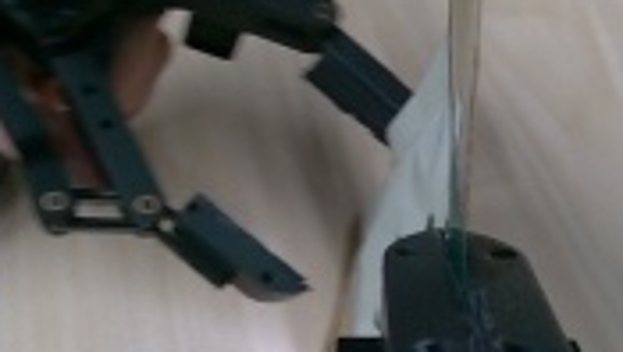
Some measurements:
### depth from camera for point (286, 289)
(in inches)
8.2 in

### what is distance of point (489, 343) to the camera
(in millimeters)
77 mm

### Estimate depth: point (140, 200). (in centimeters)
20.7 cm

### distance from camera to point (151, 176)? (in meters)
0.209 m

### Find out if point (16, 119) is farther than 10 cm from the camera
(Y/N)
Y

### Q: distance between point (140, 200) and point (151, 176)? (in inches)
0.3 in

